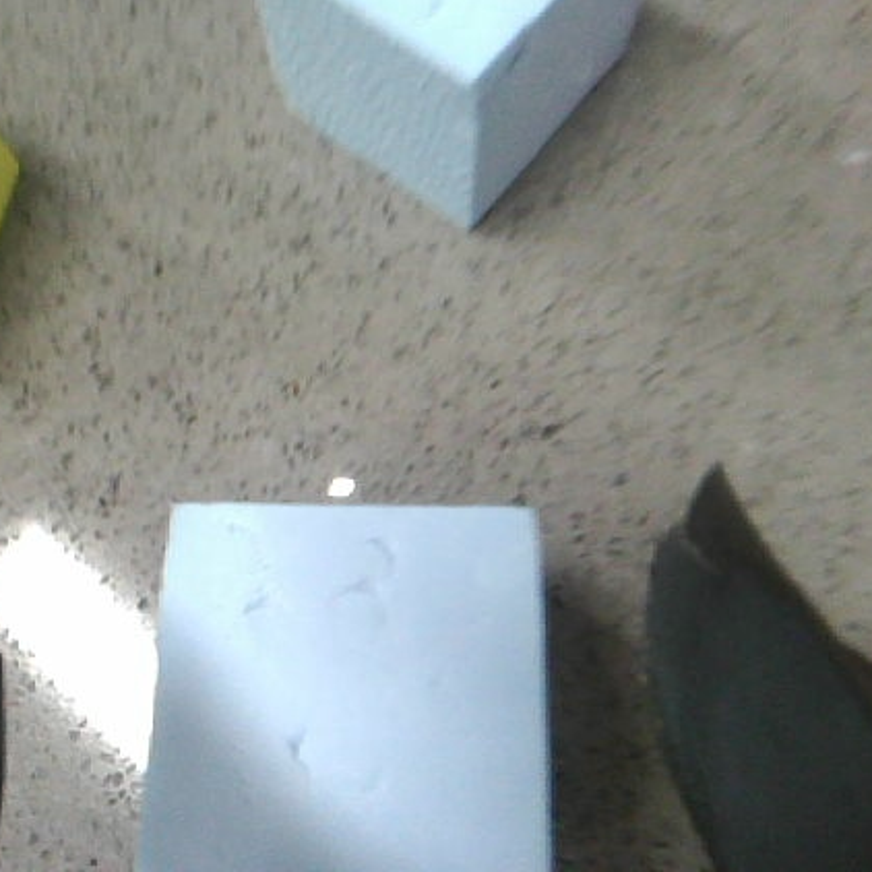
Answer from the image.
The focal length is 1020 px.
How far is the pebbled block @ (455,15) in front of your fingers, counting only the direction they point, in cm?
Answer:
10.0 centimetres or so.
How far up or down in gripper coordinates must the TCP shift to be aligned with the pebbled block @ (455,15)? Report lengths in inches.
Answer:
Go 2.5 inches up.
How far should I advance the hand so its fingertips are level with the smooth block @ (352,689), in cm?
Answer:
Estimated 2.5 centimetres.
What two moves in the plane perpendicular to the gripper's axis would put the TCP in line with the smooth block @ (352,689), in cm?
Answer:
Shift 0.6 centimetres to the right and 2.8 centimetres down.
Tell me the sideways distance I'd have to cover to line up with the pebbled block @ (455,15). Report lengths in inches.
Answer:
Around 1.0 inches to the right.
